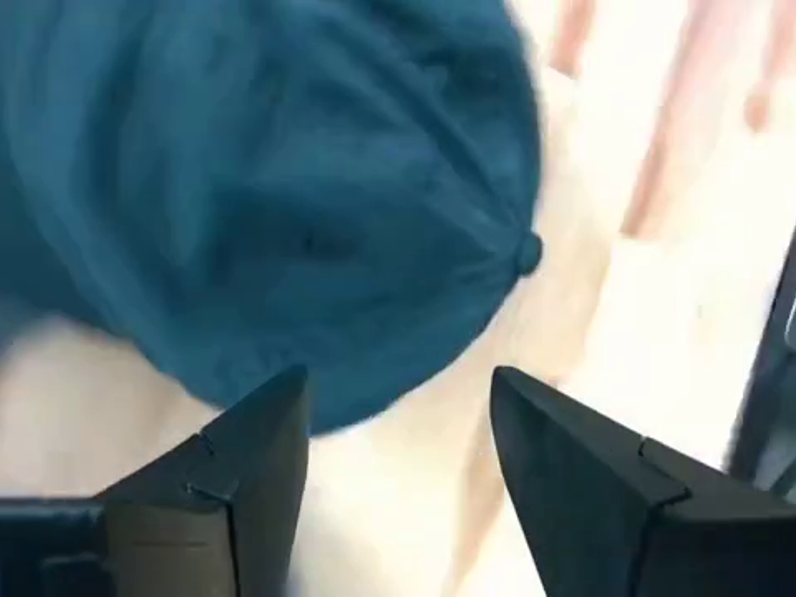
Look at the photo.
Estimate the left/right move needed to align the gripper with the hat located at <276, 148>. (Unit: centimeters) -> 2.8 left
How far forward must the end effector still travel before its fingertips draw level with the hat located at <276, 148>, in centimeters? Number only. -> 4.2
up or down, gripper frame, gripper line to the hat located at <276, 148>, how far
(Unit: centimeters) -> 4.6 up
